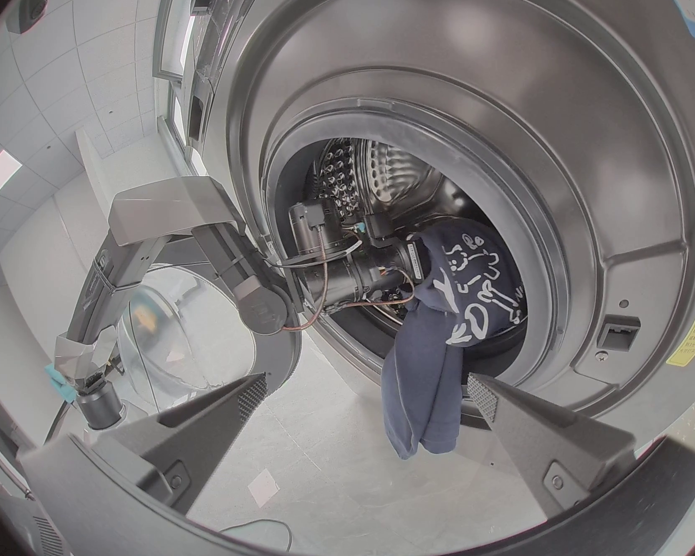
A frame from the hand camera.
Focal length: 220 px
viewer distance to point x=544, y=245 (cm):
7.5
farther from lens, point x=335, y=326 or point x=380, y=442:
point x=380, y=442
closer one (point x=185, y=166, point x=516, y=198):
point x=516, y=198
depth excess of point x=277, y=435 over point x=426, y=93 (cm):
53.4
